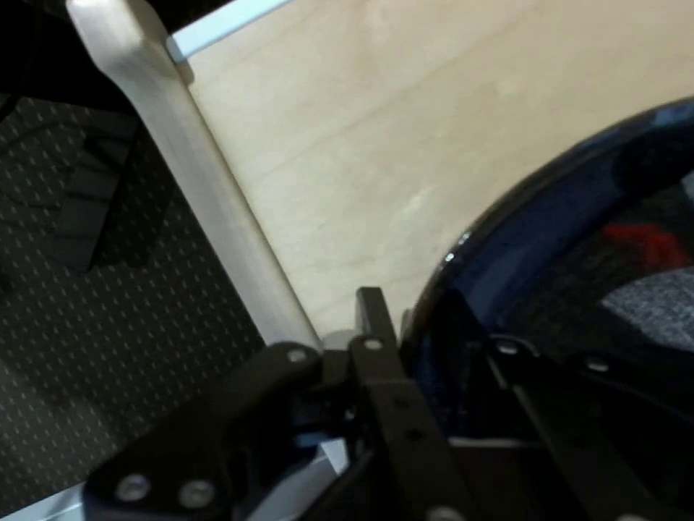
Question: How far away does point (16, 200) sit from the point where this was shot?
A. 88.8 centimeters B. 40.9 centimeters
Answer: A.

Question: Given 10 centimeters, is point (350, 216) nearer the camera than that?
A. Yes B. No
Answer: B.

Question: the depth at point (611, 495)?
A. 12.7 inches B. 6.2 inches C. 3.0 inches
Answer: C.

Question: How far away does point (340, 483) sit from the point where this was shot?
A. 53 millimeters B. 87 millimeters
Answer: B.

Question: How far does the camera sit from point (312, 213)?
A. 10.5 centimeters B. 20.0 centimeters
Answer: B.

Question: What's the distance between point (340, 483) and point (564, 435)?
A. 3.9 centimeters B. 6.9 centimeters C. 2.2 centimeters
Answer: A.

